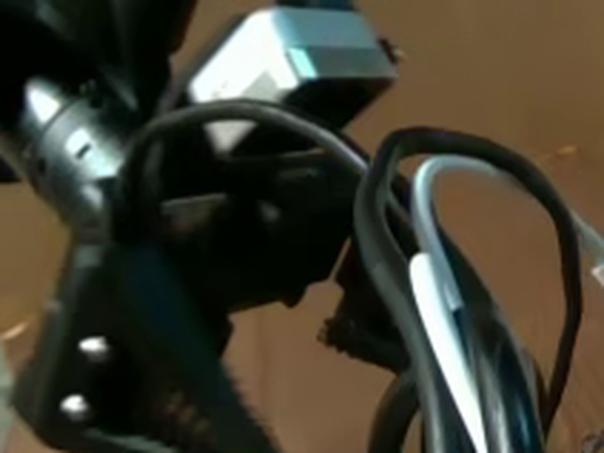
What is the depth value of the spot at pixel x=591, y=306?
[A] 15.2 centimetres
[B] 43.7 centimetres
[C] 25.8 centimetres
[D] 73.9 centimetres
D
If you measured straight from the spot at pixel x=118, y=55 to the spot at pixel x=591, y=306 with a ruler, what would you get?
[A] 32.1 centimetres
[B] 53.2 centimetres
[C] 88.0 centimetres
B
Quick one: depth of the spot at pixel x=75, y=106?
[A] 14.1 centimetres
[B] 31.8 centimetres
[C] 21.1 centimetres
[D] 47.8 centimetres
B
does the spot at pixel x=175, y=349 sit further than 60 centimetres away from the lens
[A] Yes
[B] No
B
Check which of the spot at pixel x=58, y=400 and the spot at pixel x=118, y=55 is farther from the camera.
[A] the spot at pixel x=58, y=400
[B] the spot at pixel x=118, y=55
B
distance camera the spot at pixel x=84, y=431
[A] 26.6 centimetres
[B] 12.2 centimetres
[C] 5.6 centimetres
[D] 2.6 centimetres
A
Quick check: how far is the spot at pixel x=75, y=106 from the spot at pixel x=175, y=349?
[A] 10.8 centimetres
[B] 5.5 centimetres
[C] 42.3 centimetres
[D] 21.4 centimetres
A
